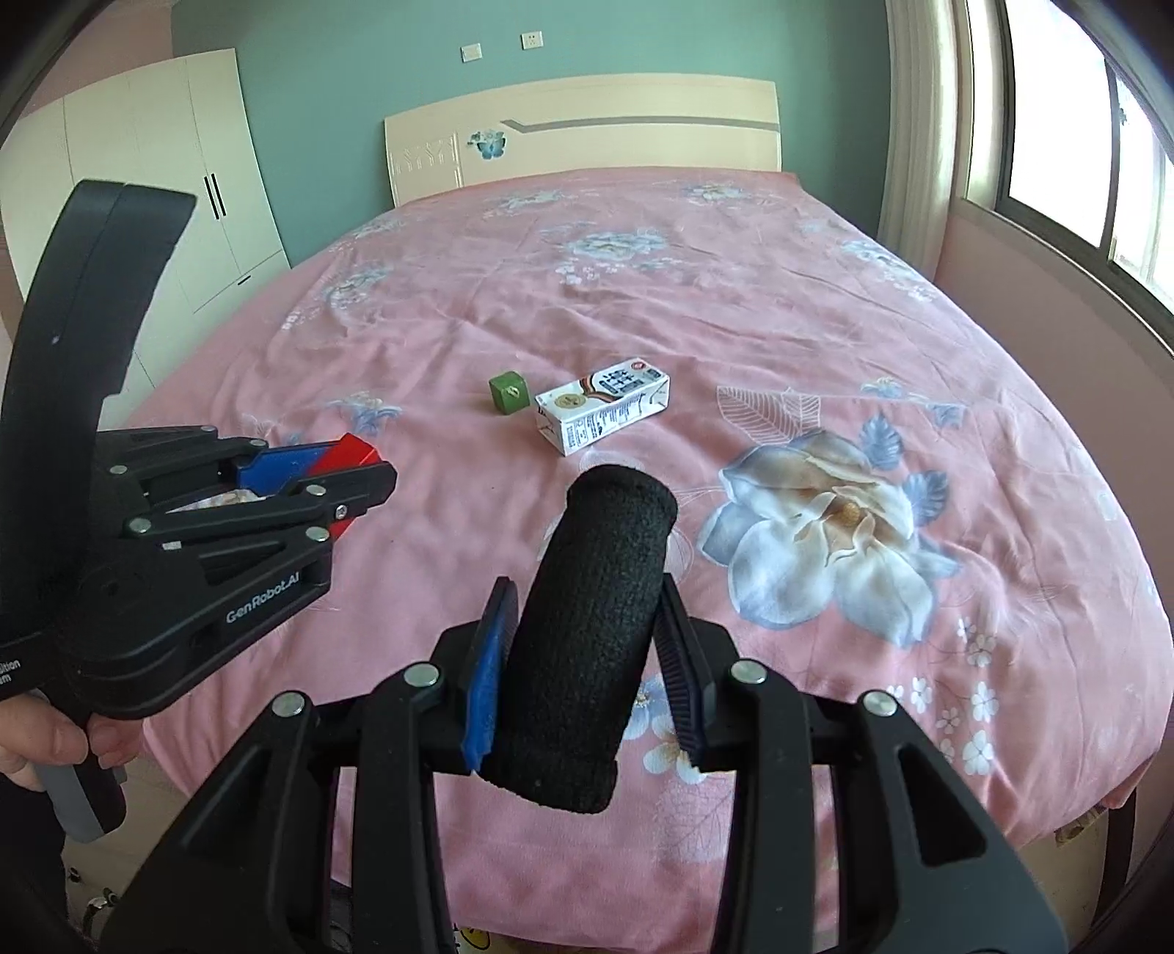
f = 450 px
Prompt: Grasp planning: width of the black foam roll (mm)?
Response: 30 mm

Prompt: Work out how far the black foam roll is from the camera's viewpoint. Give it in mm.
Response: 93 mm

